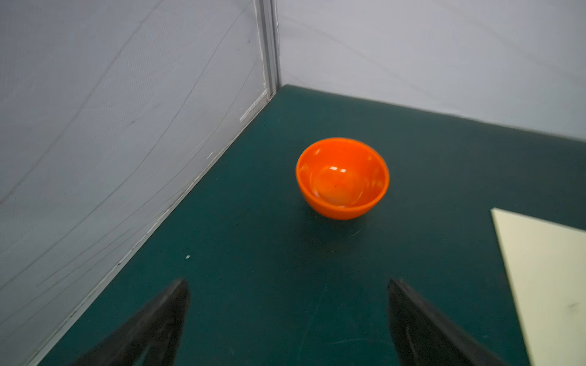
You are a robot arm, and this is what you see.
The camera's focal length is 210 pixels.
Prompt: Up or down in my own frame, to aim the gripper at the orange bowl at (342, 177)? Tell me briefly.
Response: Move down.

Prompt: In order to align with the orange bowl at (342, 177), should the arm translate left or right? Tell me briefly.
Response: I'm going with right.

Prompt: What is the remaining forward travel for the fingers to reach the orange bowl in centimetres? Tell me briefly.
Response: The orange bowl: 20.2 cm.

